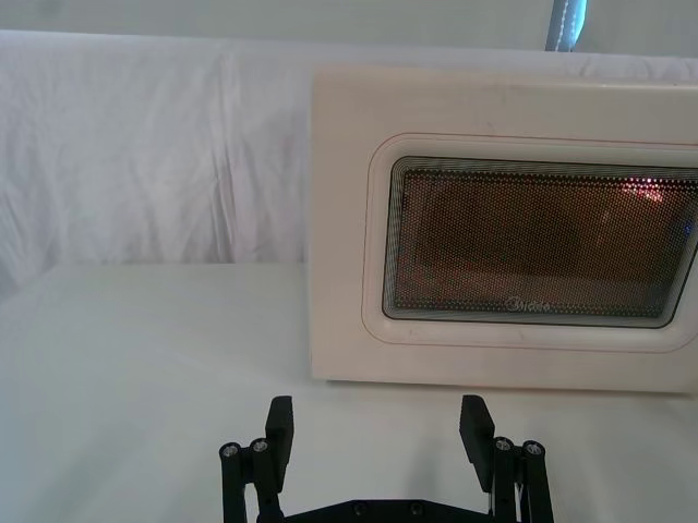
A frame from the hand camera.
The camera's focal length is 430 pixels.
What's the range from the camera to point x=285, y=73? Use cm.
60.7
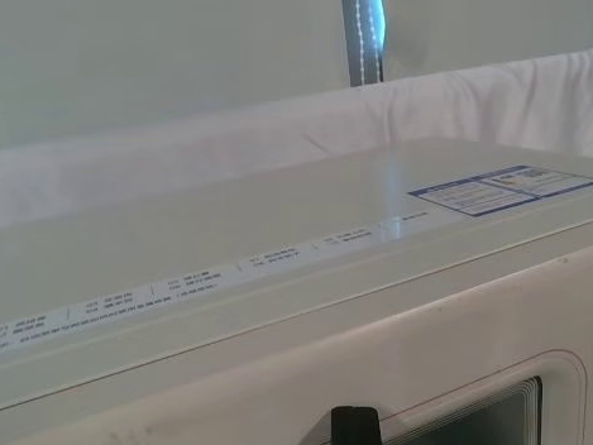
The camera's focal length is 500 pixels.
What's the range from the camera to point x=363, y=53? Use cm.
79.1
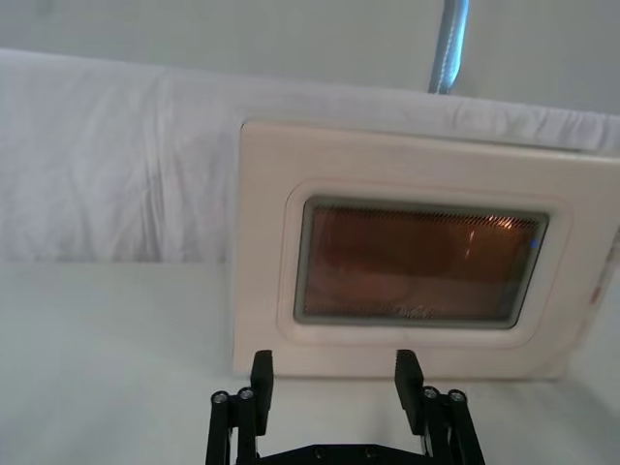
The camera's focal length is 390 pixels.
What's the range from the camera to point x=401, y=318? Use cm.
38.9
